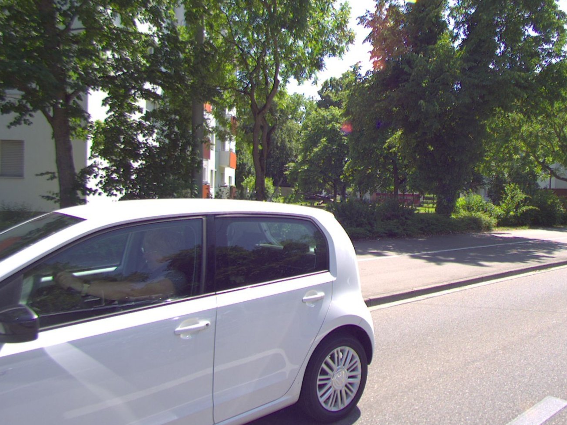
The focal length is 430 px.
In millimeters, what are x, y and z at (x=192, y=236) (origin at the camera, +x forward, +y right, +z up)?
(2630, -534, -137)

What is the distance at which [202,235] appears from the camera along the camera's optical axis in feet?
8.61

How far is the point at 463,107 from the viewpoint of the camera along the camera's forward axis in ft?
47.1

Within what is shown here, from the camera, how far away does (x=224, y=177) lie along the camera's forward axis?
36.8 meters

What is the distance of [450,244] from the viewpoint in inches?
478

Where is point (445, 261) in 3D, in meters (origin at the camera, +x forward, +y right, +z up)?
(9.27, 3.57, -1.04)

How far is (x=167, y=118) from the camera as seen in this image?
455 inches

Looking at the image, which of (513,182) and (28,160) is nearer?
(28,160)

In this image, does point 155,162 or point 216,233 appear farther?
point 155,162

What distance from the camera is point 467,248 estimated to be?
11.4m

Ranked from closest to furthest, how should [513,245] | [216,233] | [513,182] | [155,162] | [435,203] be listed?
[216,233] → [155,162] → [513,245] → [435,203] → [513,182]

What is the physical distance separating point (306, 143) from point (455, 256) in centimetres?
4413

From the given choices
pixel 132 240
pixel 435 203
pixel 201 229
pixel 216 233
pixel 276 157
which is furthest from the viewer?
pixel 276 157

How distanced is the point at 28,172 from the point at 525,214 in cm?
2043

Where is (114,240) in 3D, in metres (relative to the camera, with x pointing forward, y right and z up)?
(2.25, -0.84, -0.13)

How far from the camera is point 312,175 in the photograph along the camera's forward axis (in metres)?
49.4

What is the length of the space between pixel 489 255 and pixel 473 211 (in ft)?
35.1

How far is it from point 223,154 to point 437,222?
21689 millimetres

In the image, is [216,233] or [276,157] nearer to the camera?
[216,233]

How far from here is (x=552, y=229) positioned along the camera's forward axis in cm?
1803

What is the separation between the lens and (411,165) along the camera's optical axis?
19.7 metres

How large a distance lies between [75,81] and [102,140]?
2.22m

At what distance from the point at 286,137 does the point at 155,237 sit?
216 ft
